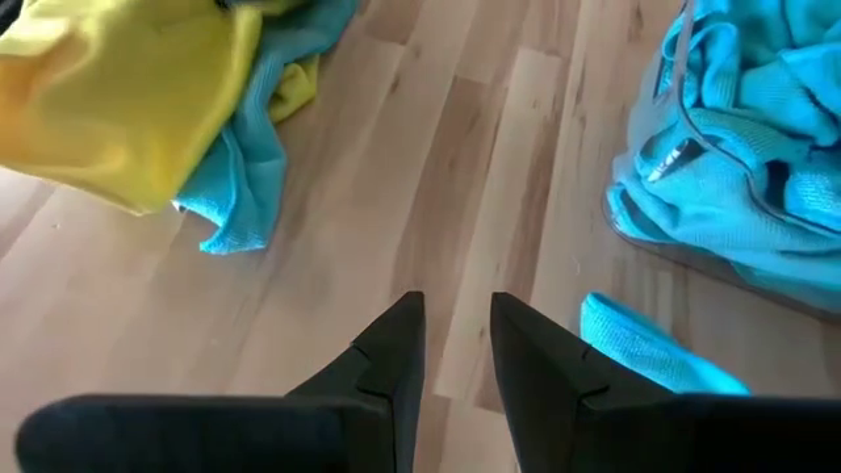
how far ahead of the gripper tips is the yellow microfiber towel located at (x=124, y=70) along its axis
16.6 cm

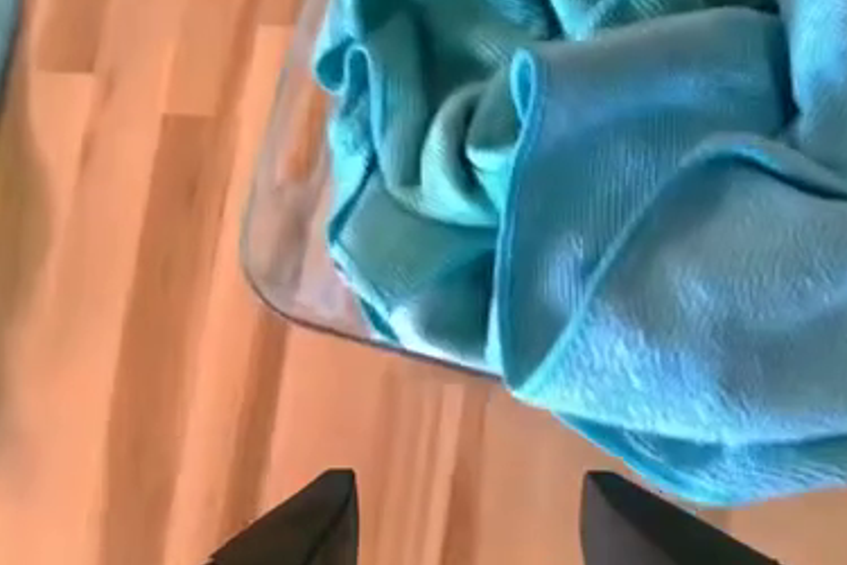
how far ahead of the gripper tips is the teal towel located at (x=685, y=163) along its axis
10.2 cm

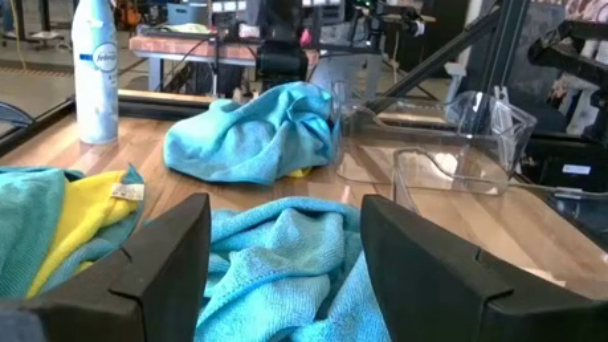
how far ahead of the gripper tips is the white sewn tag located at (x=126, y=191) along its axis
29.2 cm

